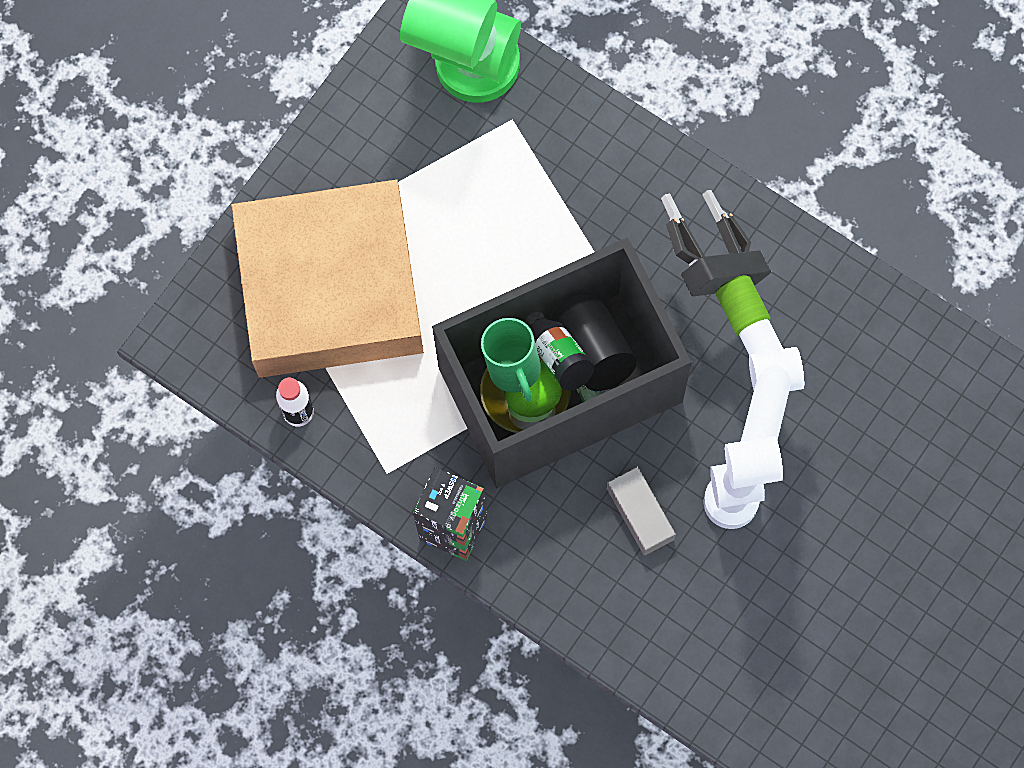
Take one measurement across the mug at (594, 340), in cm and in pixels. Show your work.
Real span: about 13.8 cm
Edge pixels: (572, 297), (616, 384)
Span in the image = sqrt((616 - 572)^2 + (384 - 297)^2) = 97 px
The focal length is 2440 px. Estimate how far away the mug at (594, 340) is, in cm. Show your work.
Depth = focal length * real span / span in the image = 2440 * 13.8 / 97 = 347.1 cm
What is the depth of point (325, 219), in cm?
353.8
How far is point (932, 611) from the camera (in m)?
3.473
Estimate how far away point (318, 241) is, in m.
3.529
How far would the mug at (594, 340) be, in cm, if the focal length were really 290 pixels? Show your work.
Depth = focal length * real span / span in the image = 290 * 13.8 / 97 = 41.3 cm
